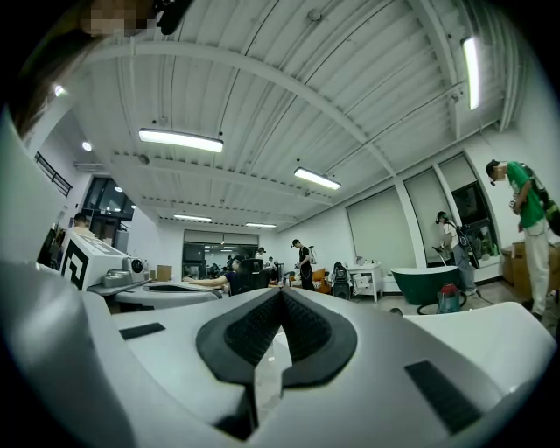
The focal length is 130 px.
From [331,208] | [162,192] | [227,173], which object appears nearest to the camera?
[227,173]

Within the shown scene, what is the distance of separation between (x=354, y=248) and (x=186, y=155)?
4638mm

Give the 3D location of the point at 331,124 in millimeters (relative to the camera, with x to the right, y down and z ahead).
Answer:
(756, -1484, 1684)

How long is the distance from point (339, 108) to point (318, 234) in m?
3.929

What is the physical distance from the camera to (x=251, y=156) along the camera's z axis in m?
2.254

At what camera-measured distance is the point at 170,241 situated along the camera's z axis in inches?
181.04

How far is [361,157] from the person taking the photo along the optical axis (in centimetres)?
235.5

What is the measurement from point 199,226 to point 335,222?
5470 mm

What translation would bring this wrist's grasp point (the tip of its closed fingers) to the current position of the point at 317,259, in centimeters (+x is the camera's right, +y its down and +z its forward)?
(129.5, 130.3, 449.8)

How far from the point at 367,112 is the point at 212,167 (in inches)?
112.51

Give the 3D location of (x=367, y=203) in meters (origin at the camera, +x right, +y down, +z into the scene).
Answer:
(2.415, -0.524, 3.351)

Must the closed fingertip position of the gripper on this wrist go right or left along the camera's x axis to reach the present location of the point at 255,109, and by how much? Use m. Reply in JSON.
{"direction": "left", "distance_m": 0.343}

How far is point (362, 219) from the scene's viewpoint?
343.4 cm

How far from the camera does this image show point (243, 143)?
6.461ft

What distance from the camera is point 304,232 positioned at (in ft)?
17.590

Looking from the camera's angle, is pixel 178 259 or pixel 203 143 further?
pixel 178 259

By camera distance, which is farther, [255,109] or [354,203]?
[354,203]

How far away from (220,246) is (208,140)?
15.679ft

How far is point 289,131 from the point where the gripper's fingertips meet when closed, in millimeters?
2240

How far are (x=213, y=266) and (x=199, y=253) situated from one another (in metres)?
0.845

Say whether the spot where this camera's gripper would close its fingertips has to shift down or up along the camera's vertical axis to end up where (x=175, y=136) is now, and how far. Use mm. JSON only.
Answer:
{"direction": "up", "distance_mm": 1128}

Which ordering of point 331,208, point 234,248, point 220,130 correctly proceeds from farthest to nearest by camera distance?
1. point 234,248
2. point 331,208
3. point 220,130

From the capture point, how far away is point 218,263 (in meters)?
5.181

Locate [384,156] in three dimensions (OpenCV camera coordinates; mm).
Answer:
(2195, -1404, 2233)

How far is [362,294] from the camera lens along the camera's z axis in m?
2.552

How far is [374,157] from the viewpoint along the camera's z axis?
7.624 ft

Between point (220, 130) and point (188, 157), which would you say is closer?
point (220, 130)
